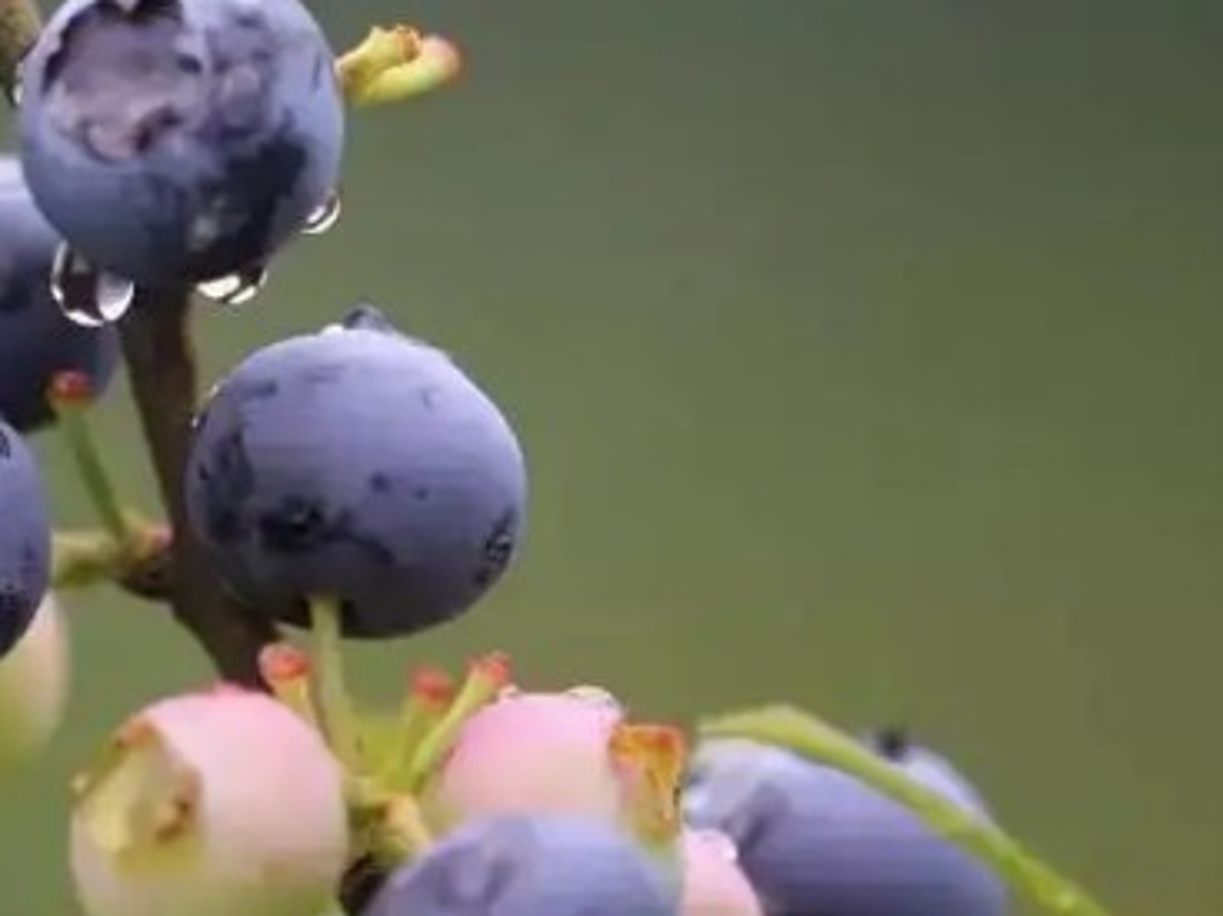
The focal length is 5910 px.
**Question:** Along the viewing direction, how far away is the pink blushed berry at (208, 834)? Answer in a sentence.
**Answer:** The depth is 9.5 in.

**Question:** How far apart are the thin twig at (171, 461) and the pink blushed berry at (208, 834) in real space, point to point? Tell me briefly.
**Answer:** approx 0.7 in

